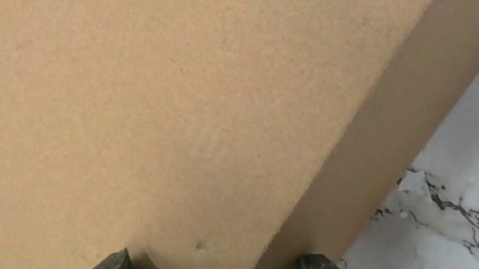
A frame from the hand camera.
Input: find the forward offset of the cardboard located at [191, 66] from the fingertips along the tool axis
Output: 2.7 centimetres.
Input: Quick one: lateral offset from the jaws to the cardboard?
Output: Left by 0.5 centimetres.
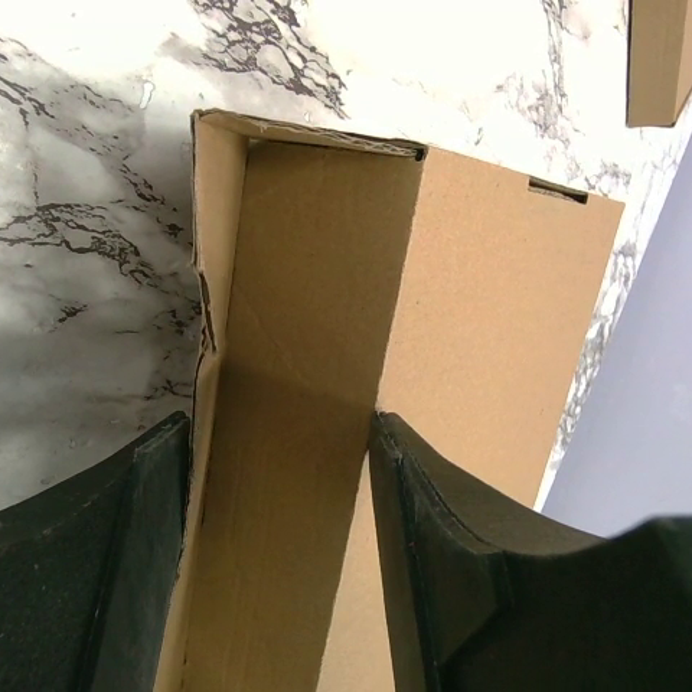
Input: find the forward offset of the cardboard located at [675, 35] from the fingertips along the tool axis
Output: 30.6 centimetres.
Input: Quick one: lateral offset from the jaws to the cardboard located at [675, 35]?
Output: Right by 24.7 centimetres.
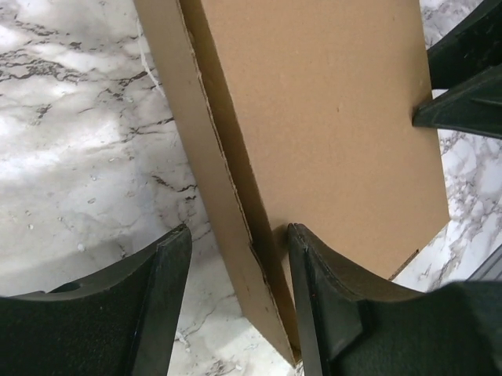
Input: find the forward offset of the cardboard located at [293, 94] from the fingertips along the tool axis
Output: 5.1 centimetres.
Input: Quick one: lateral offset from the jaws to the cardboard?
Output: Right by 2.7 centimetres.
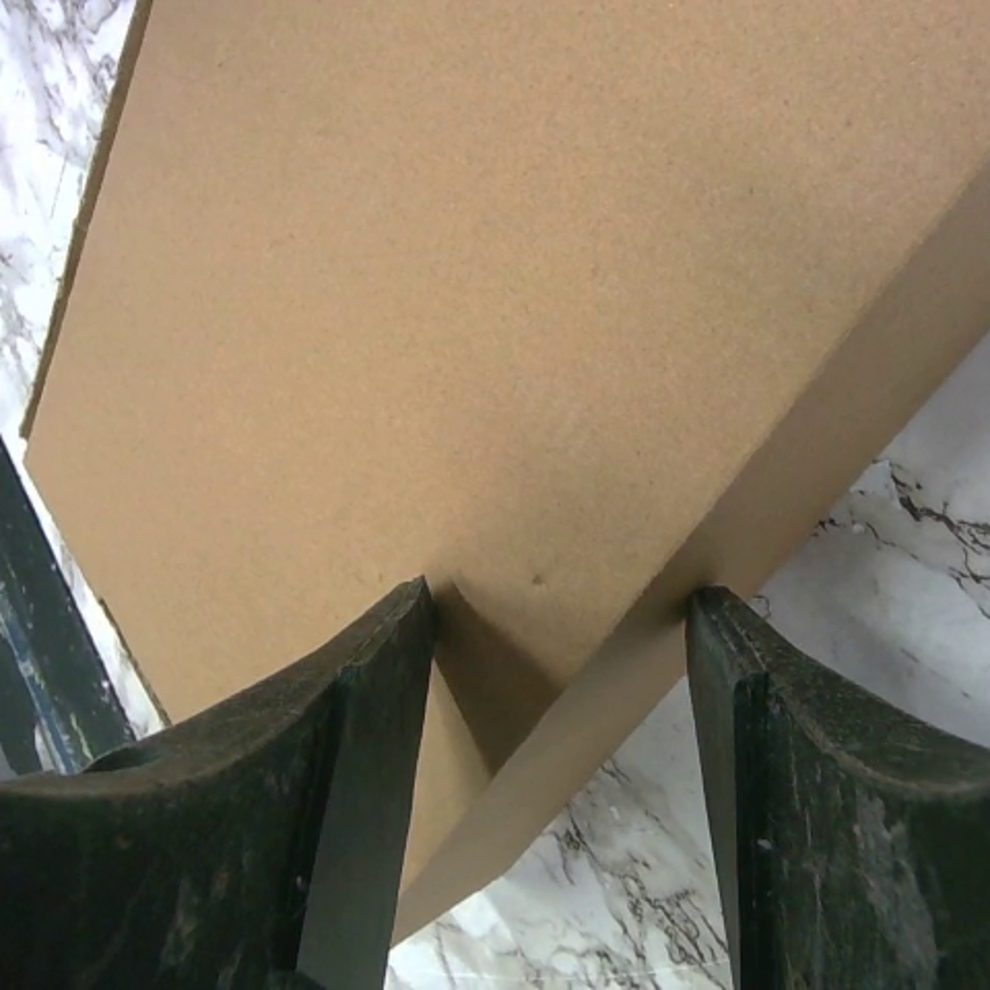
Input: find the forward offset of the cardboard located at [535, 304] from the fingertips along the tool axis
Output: 2.5 centimetres.
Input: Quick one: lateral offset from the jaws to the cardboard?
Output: Left by 0.3 centimetres.
